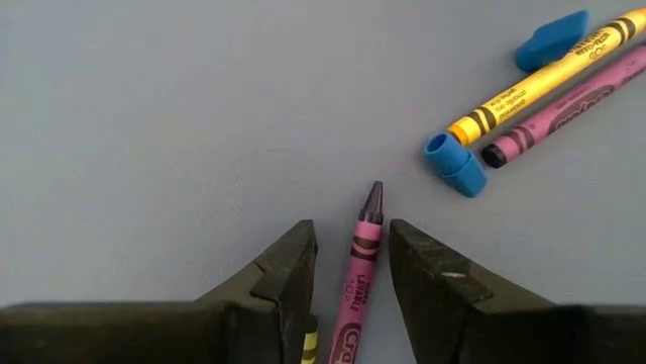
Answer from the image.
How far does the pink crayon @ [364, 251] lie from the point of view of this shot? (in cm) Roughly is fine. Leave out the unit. 10
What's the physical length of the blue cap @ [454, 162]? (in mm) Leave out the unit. 24
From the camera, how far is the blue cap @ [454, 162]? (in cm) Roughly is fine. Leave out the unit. 10
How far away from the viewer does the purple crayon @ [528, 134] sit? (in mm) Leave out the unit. 106
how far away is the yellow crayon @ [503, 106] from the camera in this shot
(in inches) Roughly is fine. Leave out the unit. 4
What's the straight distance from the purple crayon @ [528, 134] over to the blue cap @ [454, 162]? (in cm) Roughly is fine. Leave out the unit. 3
